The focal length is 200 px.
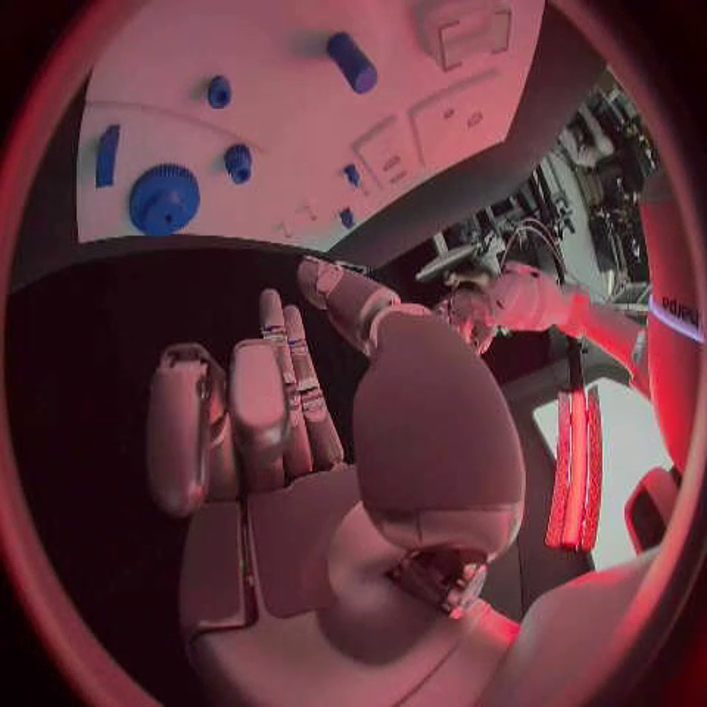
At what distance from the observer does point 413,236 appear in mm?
555

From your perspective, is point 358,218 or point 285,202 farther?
point 358,218

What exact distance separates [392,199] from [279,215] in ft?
0.66

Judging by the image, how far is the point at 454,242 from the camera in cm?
142.1

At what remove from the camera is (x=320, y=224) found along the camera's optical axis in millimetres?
291

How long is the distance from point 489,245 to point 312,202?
1.47 metres

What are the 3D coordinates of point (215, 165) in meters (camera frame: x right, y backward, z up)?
(-0.109, -0.114, 0.124)

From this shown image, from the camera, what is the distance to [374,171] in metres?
0.21

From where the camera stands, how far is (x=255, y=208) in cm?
18.9

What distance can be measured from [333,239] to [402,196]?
14.6cm

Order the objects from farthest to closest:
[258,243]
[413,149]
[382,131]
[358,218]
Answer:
[358,218], [258,243], [413,149], [382,131]

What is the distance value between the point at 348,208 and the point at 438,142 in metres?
0.15

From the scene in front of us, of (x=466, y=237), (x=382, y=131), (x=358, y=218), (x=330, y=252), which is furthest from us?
(x=466, y=237)

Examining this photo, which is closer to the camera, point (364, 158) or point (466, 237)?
point (364, 158)

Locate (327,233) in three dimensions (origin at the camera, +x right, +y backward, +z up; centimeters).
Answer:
(-3.7, -33.0, 17.2)

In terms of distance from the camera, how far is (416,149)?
0.19m

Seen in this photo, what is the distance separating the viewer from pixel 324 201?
9.47 inches

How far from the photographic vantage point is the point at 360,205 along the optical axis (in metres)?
0.29

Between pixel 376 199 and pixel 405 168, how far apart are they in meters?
0.07

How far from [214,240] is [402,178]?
268 mm

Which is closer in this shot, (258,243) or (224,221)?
(224,221)

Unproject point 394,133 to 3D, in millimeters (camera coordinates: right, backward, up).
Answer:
(48, -158, 186)

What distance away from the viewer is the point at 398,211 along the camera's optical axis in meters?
0.36
